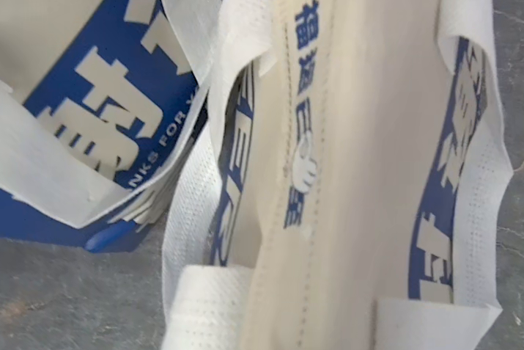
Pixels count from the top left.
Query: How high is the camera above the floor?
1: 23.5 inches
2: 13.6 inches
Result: 2
